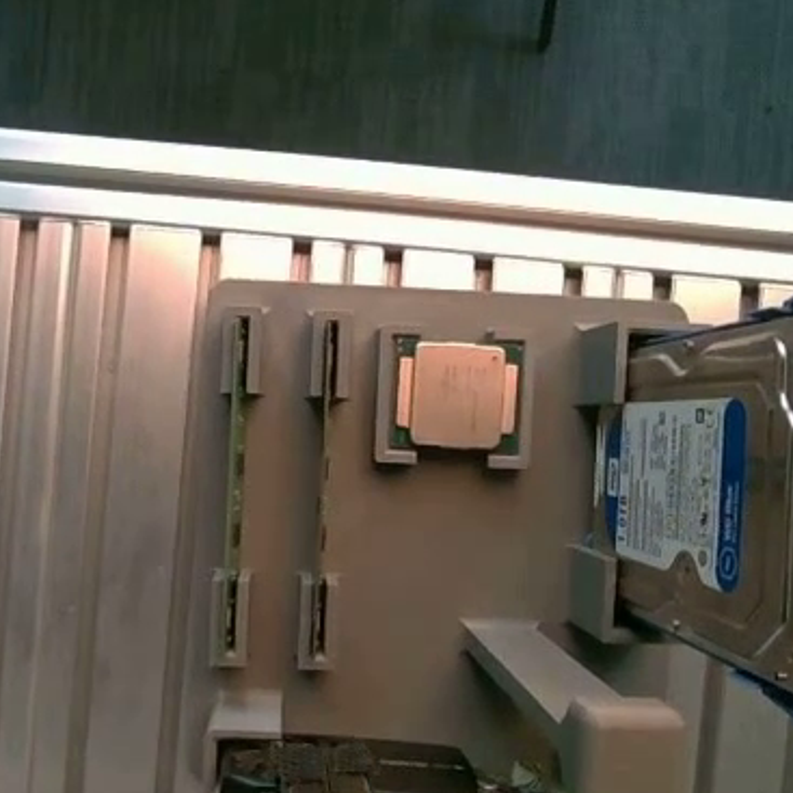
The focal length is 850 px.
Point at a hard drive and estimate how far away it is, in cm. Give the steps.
Pixel: (744, 513)
Edge pixels: (735, 666), (753, 323)
Span in the image = sqrt((753 - 735)^2 + (666 - 323)^2) = 343 px
Actual span: about 10.2 cm
Depth = focal length * actual span / span in the image = 850 * 10.2 / 343 = 25.3 cm
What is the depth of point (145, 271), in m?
0.372
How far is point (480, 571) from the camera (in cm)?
36.7
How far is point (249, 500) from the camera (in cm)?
36.5
